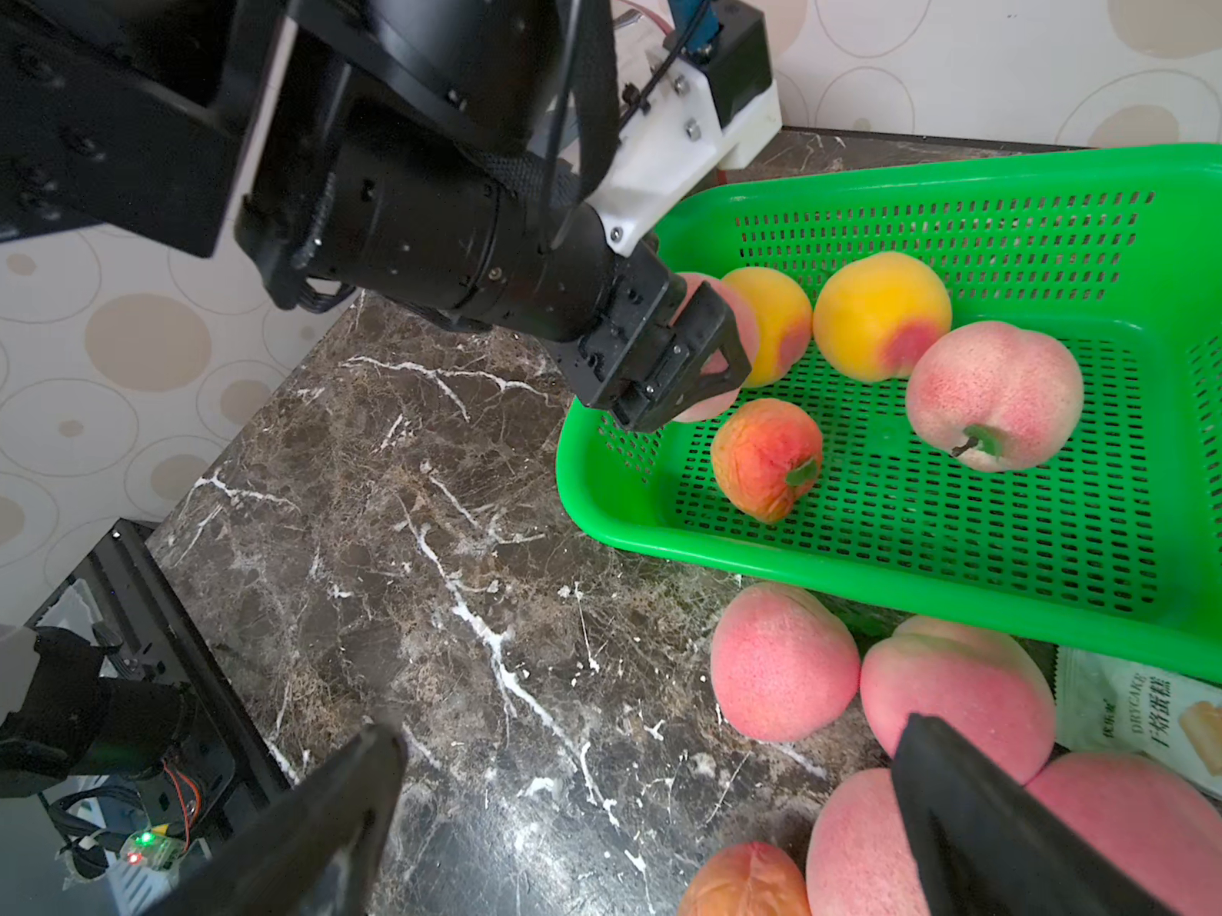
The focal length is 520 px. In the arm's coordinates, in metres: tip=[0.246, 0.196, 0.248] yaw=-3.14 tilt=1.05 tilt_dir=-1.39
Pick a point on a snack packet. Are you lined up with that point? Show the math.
Snack packet: pixel (1164, 728)
Where the gripper would land if lowered vertically: (784, 781)
Gap right in the image ≈ 0.177 m
Gap up in the image ≈ 0.020 m
Image right, in the arm's axes = (cos(yaw), sin(yaw)) = (cos(-3.14), sin(-3.14)) = (-1.000, -0.002)
Image up, in the arm's axes = (-sin(yaw), cos(yaw)) = (0.002, -1.000)
Move = gap right × image right + gap up × image up = 0.177 × (-1.000, -0.002) + 0.020 × (0.002, -1.000) = (-0.177, -0.020) m
Target = tip + move = (0.246, 0.196) + (-0.177, -0.020) = (0.069, 0.176) m
Length of the move = √((-0.177)² + (-0.020)²) = 0.178 m
Lined up (within 0.02 m)? 0.178 ≥ 0.02, so no
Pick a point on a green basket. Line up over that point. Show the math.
Green basket: pixel (1037, 172)
Where the gripper would land if lowered vertically: (784, 781)
Gap right in the image ≈ 0.191 m
Gap up in the image ≈ 0.284 m
Image right, in the arm's axes = (cos(yaw), sin(yaw)) = (cos(-3.14), sin(-3.14)) = (-1.000, -0.002)
Image up, in the arm's axes = (-sin(yaw), cos(yaw)) = (0.002, -1.000)
Move = gap right × image right + gap up × image up = 0.191 × (-1.000, -0.002) + 0.284 × (0.002, -1.000) = (-0.190, -0.284) m
Target = tip + move = (0.246, 0.196) + (-0.190, -0.284) = (0.056, -0.088) m
Length of the move = √((-0.190)² + (-0.284)²) = 0.342 m
Lined up before moving (within 0.02 m)? 0.342 ≥ 0.02, so no
